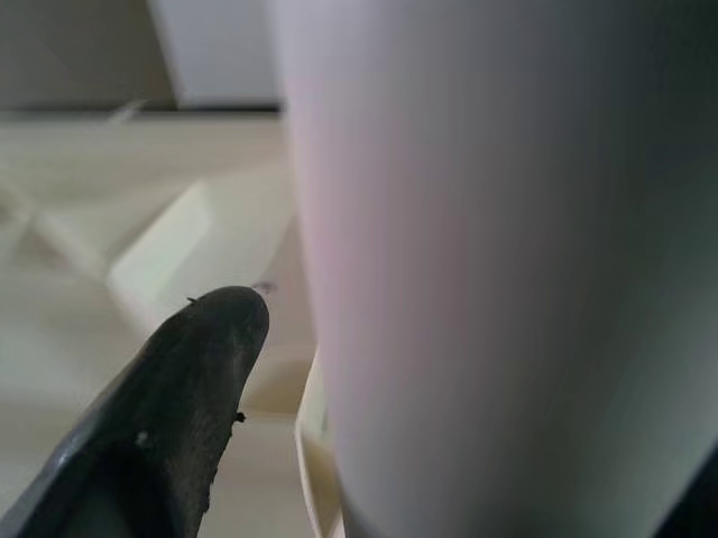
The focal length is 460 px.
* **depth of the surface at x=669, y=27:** 2.9 cm
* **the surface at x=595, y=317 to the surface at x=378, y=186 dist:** 2.2 cm
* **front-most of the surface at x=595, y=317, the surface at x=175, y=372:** the surface at x=595, y=317
